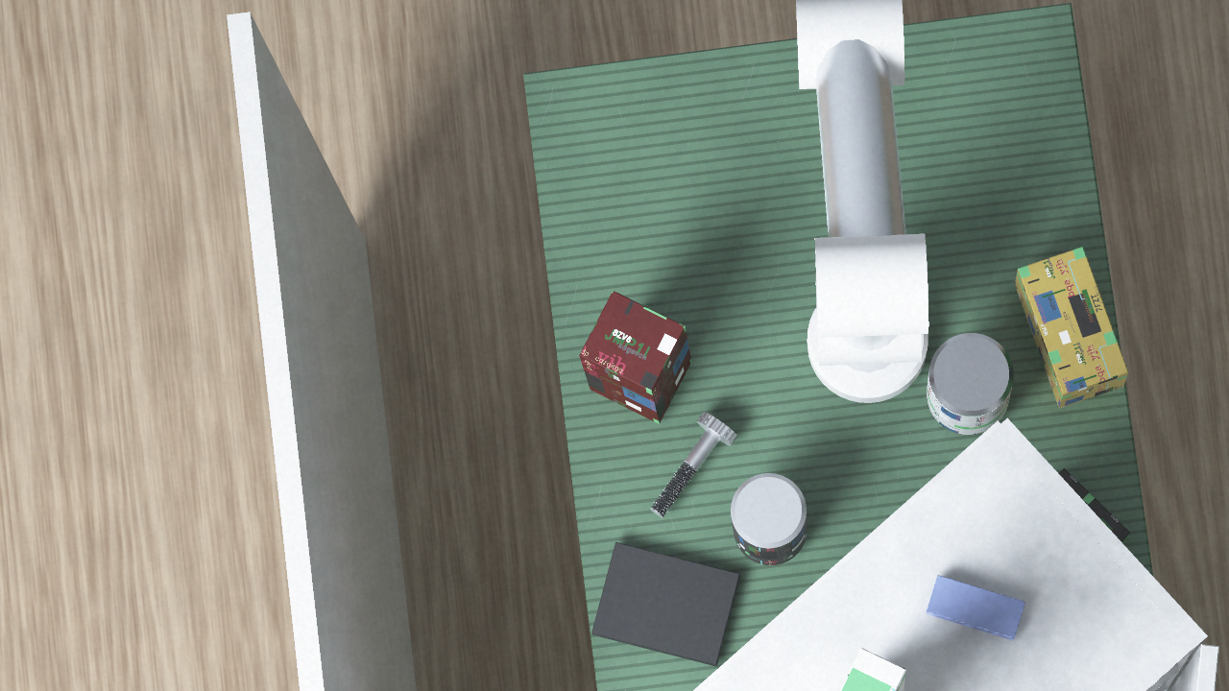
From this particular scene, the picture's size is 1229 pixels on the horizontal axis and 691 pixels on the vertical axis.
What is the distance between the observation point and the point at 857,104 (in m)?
3.815

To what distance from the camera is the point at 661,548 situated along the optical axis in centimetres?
411.9

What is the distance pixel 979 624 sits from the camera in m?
3.499

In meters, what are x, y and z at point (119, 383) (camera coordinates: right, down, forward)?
(-0.523, 0.040, 4.864)

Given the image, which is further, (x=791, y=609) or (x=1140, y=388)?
(x=1140, y=388)

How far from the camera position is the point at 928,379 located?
4032mm

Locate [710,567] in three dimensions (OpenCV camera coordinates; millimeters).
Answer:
(85, 197, 4093)

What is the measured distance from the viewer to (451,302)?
486.3cm

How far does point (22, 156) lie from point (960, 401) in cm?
131.7

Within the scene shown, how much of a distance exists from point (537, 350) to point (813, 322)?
2.561ft

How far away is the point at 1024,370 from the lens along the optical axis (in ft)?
13.555

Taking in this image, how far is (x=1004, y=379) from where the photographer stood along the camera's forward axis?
402.0cm

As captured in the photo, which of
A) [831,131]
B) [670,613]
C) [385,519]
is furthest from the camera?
[385,519]

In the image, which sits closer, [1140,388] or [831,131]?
[831,131]

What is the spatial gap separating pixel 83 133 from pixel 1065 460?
1.299 metres

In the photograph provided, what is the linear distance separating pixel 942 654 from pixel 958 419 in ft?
1.851

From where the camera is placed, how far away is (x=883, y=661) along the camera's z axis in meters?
3.335
